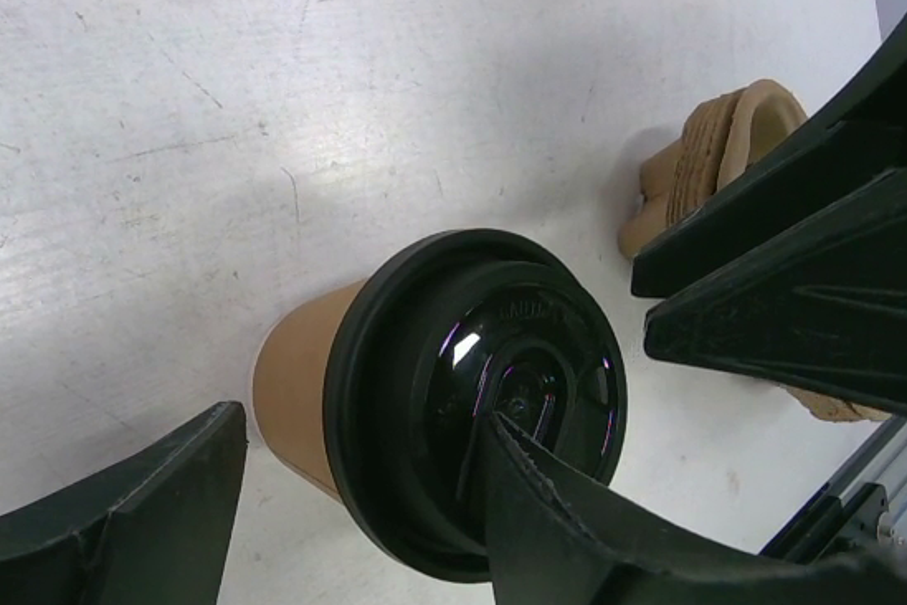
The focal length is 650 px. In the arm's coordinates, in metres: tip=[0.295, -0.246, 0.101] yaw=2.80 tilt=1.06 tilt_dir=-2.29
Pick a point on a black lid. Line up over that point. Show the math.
Black lid: pixel (474, 399)
Spot straight below the gripper: (358, 422)
Gap right in the image ≈ 0.019 m
Gap up in the image ≈ 0.006 m
Image right, in the arm's axes = (cos(yaw), sin(yaw)) = (cos(2.80), sin(2.80)) = (-0.942, 0.335)
Image up, in the arm's axes = (-sin(yaw), cos(yaw)) = (-0.335, -0.942)
Move = gap right × image right + gap up × image up = 0.019 × (-0.942, 0.335) + 0.006 × (-0.335, -0.942) = (-0.020, 0.001) m
Target = tip + move = (0.295, -0.246) + (-0.020, 0.001) = (0.275, -0.245) m
Length of the move = √((-0.020)² + 0.001²) = 0.02002 m
Lined up already (within 0.02 m)? 0.02002 ≥ 0.02, so no
